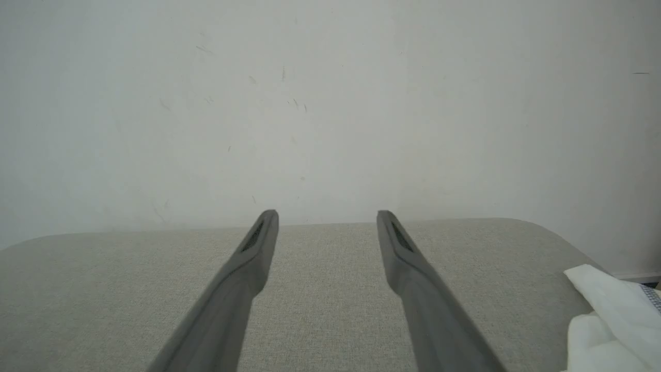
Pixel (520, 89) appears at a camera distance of 19.7 in.
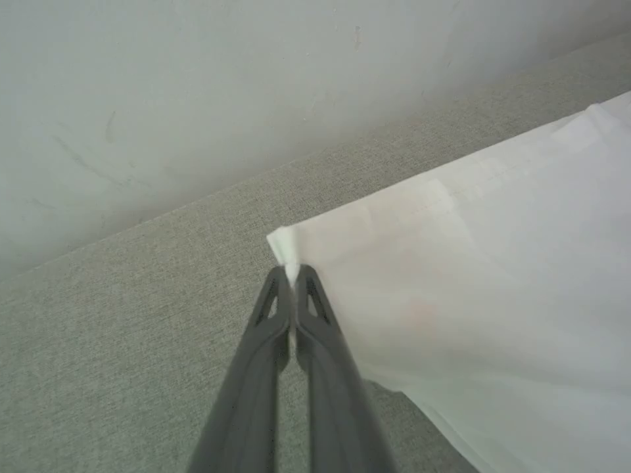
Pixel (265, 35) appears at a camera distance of 10.0 in.
